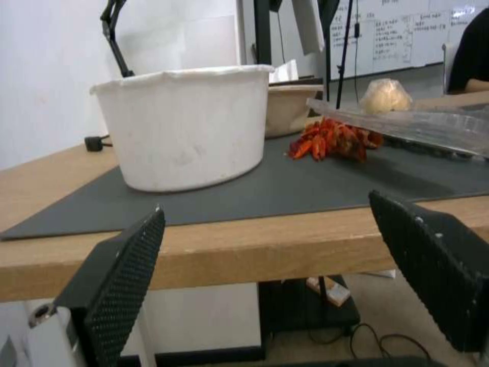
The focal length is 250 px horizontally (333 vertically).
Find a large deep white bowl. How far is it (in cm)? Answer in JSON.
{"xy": [186, 128], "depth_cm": 24.7}
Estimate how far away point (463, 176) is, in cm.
21.3
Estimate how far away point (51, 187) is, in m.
0.353
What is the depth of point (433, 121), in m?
0.176
